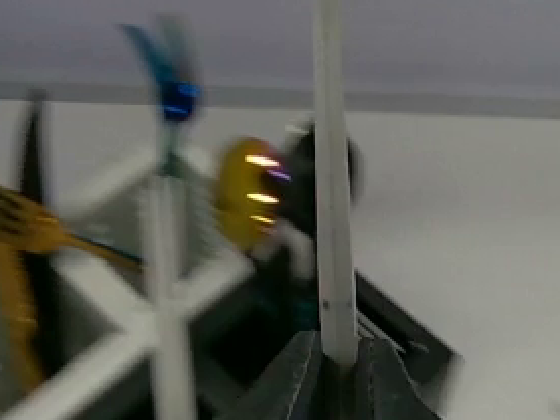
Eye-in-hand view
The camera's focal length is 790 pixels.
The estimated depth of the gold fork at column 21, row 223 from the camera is 38.5 cm.
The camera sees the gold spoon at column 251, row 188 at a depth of 36.1 cm.
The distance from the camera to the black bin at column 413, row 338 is 39.7 cm.
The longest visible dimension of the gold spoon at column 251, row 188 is 5.1 cm.
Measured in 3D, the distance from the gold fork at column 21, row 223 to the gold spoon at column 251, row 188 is 12.0 cm.
